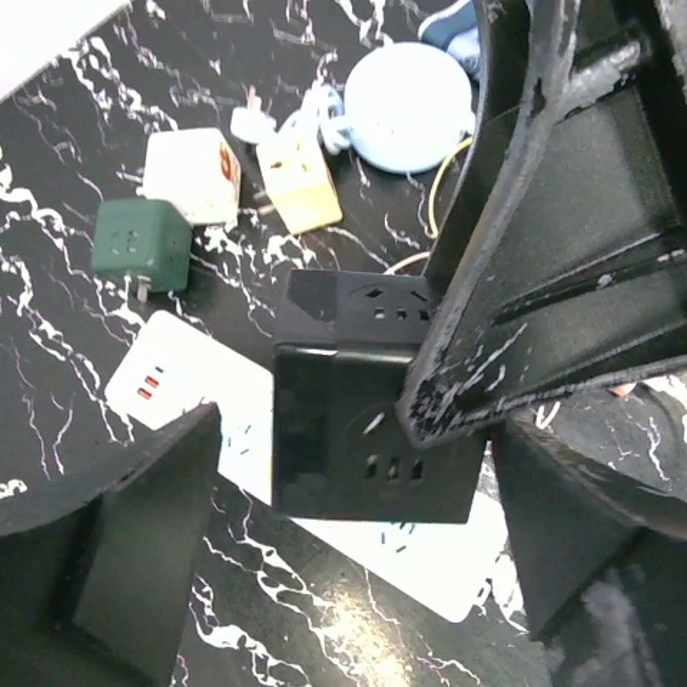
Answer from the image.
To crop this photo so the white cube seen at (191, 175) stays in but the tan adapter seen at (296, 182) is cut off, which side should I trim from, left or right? right
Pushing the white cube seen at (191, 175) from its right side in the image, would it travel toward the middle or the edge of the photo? the edge
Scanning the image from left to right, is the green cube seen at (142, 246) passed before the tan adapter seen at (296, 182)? yes
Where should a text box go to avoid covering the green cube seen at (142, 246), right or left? right
